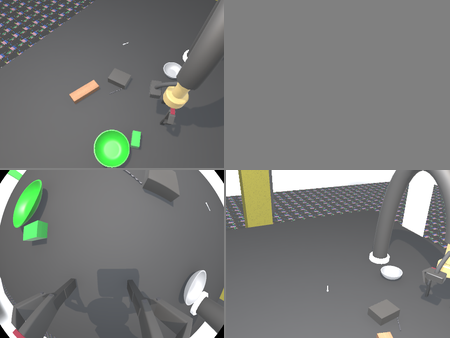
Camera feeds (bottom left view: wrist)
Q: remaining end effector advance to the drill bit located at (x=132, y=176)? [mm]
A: Something like 8 mm.
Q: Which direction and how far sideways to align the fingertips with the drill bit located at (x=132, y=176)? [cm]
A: For the drill bit located at (x=132, y=176): 5.7 cm right.
